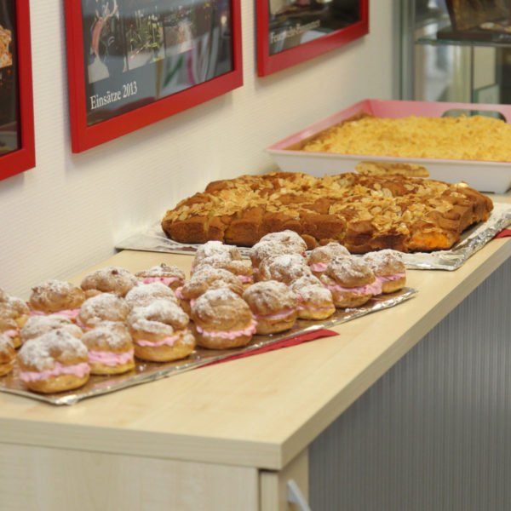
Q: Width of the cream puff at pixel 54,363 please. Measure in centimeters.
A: It measures about 6.9 centimeters.
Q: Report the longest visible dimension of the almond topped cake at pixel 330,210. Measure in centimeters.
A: It's about 45.1 centimeters long.
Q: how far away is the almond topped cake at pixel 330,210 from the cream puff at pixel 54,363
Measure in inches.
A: Roughly 28.1 inches in a straight line.
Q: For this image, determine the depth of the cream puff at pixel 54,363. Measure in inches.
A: That's 62.1 inches.
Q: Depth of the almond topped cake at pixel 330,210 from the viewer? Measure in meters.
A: About 2.201 meters from the camera.
